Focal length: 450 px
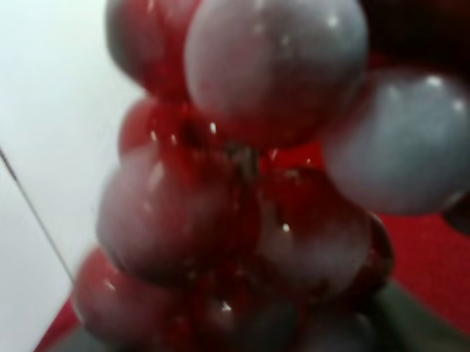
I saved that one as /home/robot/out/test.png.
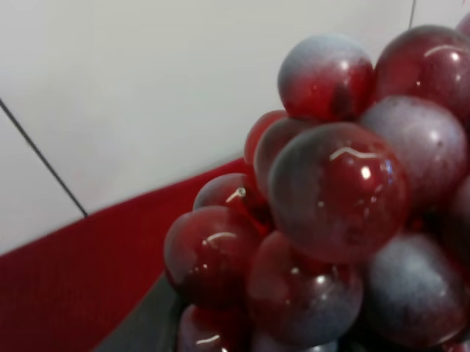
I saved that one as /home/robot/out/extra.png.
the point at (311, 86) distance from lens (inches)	4
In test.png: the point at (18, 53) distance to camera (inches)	19
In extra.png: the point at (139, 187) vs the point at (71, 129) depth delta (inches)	3
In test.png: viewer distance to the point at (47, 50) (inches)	21
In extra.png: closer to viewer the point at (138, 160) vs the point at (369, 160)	point at (369, 160)
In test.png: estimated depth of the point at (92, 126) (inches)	23
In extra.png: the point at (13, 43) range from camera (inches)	12
